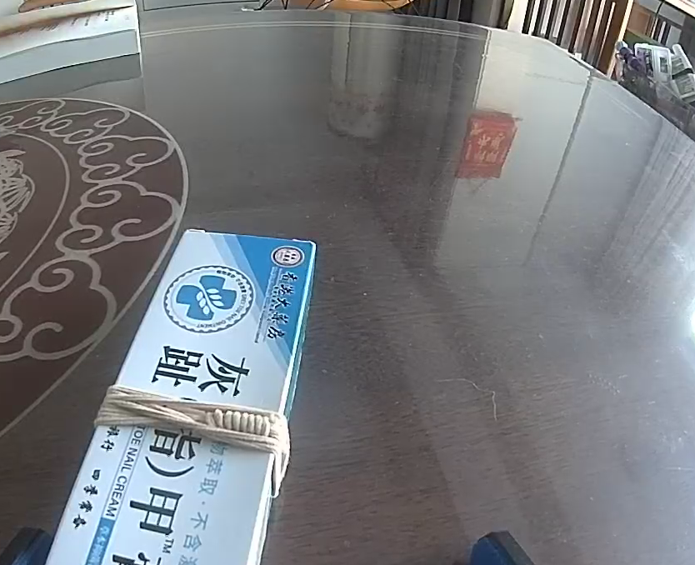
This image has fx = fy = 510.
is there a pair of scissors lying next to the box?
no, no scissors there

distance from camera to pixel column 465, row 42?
46.8 centimetres

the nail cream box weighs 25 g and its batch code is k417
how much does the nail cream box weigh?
25 g

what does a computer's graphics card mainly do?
it handles drawing the images and video that get shown on the screen.

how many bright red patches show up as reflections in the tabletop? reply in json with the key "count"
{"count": 1}

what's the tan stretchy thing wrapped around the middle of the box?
it's a stretchy band that looks like a hair tie.

